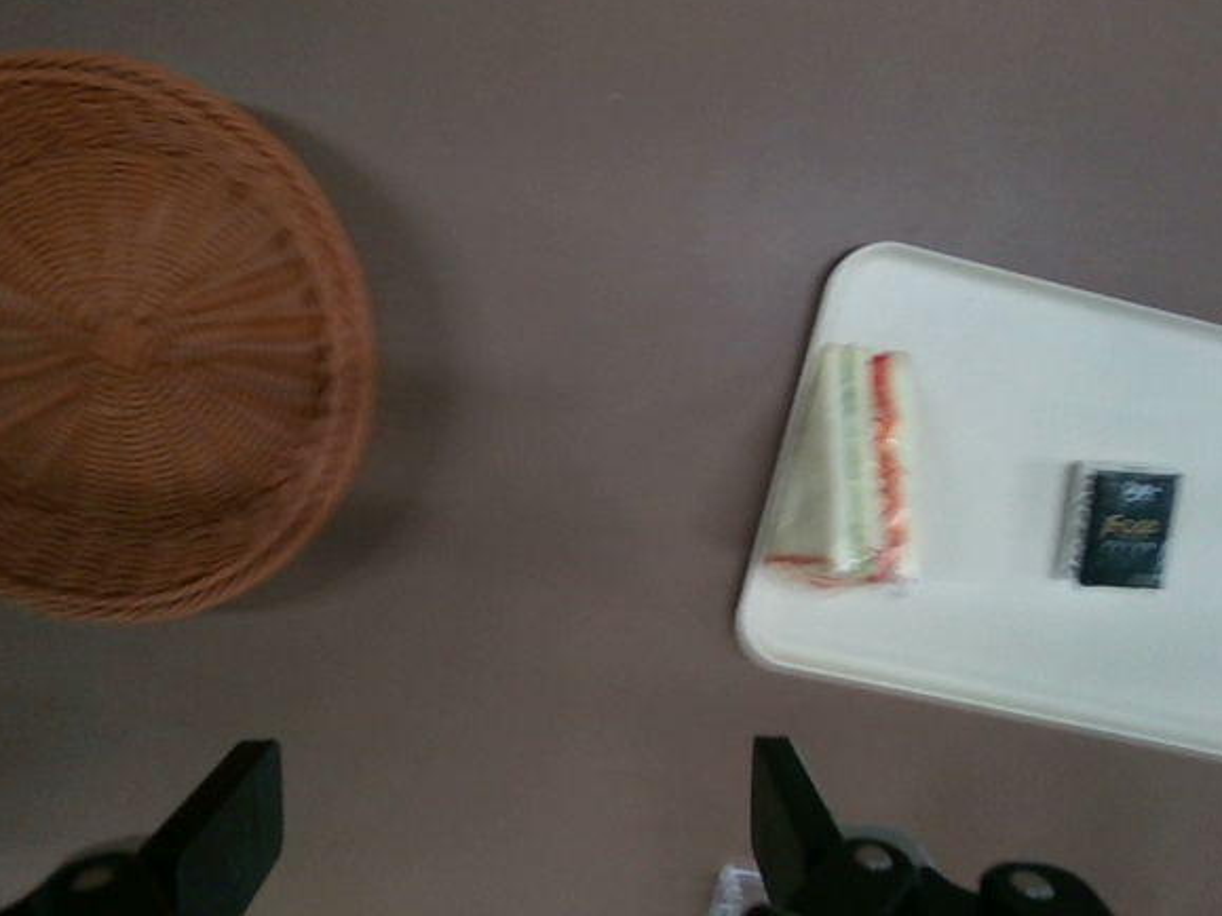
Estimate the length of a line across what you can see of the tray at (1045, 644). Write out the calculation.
True size ≈ 26.9 cm
Edge pixels: (1005, 714), (1109, 298)
Apparent size = √((1109 - 1005)² + (714 - 298)²) = 429 px
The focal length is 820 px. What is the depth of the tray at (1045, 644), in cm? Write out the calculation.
Depth = focal length × true size / apparent size = 820 × 26.9 / 429 = 51.4 cm
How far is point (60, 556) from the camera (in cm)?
45.6
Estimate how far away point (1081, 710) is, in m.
0.527
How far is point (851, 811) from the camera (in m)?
0.533
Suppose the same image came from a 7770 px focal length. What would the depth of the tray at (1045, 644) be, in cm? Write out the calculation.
Depth = focal length × true size / apparent size = 7770 × 26.9 / 429 = 487.2 cm
